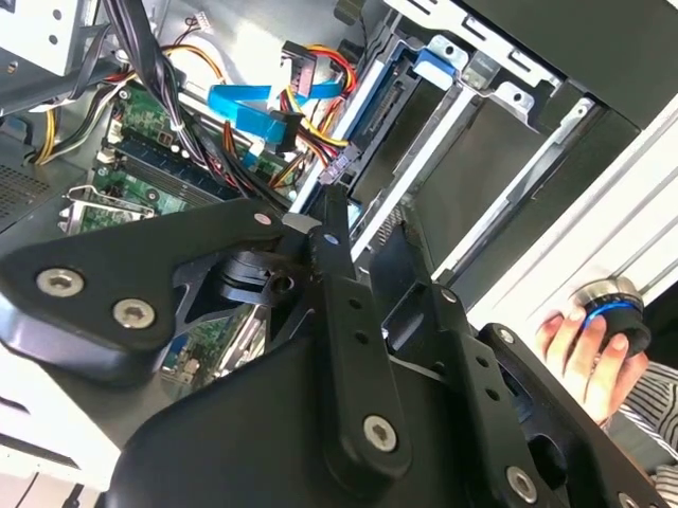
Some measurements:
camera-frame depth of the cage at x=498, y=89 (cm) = 18
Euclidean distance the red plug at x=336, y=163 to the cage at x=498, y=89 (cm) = 8
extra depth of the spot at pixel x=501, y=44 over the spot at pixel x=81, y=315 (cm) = 10
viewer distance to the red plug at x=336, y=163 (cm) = 17
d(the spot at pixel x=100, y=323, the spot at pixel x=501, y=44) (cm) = 16
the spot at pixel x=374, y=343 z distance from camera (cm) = 8
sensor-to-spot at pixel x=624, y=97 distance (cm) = 16
